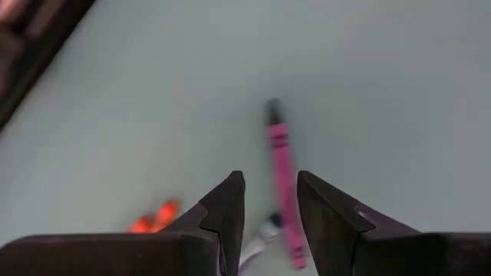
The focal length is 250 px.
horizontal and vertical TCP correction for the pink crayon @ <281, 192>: 0 in to the right, then 1 in down
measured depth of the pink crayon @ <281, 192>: 6 in
